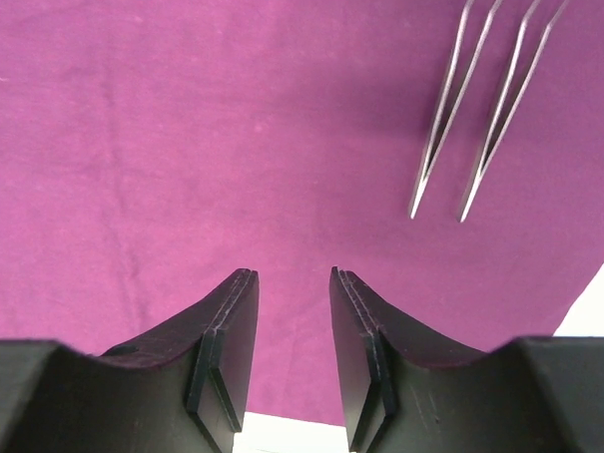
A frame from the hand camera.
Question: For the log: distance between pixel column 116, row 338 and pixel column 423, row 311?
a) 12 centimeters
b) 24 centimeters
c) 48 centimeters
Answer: b)

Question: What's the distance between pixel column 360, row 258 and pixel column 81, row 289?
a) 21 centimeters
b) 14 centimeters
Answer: a)

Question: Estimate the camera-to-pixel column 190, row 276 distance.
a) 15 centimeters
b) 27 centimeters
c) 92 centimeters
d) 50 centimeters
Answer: b)

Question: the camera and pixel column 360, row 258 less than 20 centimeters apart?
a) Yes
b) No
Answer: b)

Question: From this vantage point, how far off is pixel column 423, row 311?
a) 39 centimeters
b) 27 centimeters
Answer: b)

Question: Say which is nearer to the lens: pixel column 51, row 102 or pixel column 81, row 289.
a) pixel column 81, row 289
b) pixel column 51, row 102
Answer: b)

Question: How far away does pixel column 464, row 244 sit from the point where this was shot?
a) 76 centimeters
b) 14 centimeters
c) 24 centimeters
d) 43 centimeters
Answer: c)

